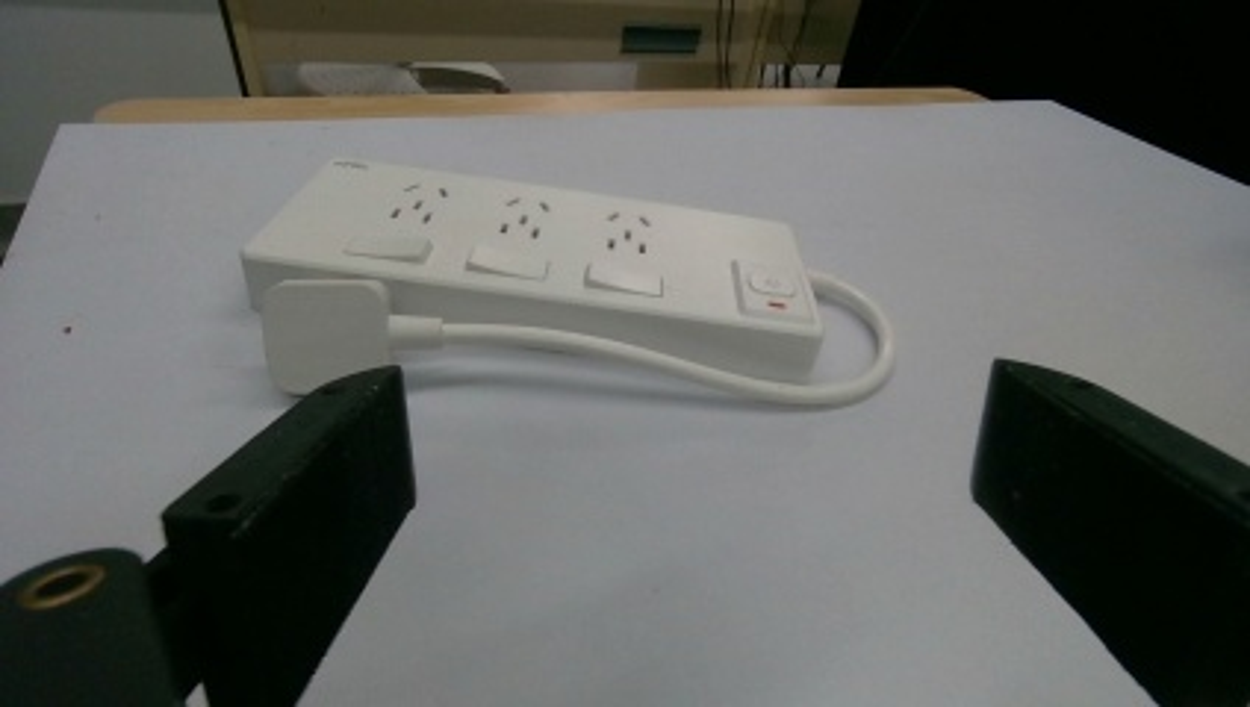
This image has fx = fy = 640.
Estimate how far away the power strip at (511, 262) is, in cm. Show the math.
Real size ≈ 21.2 cm
Endpoints: (264, 228), (816, 304)
Size in the image = sqrt((816 - 264)^2 + (304 - 228)^2) = 557 px
Depth = focal length * real size / size in the image = 640 * 21.2 / 557 = 24.4 cm
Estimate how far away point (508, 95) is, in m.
0.50
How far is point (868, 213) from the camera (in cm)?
38.0
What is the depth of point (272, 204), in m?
0.30
